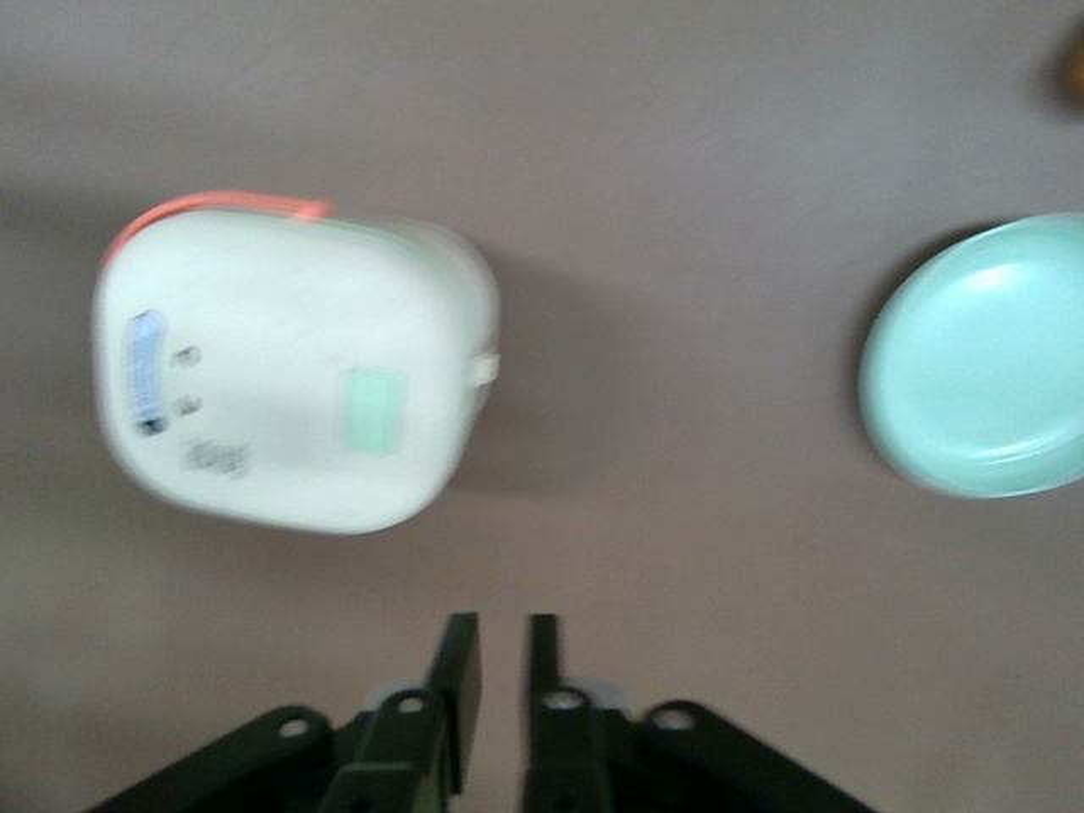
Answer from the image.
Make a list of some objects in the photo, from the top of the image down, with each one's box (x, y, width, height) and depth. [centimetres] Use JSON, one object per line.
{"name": "white plastic container", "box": [93, 191, 405, 343], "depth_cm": 32.1}
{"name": "light turquoise plate", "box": [859, 213, 225, 285], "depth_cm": 47.1}

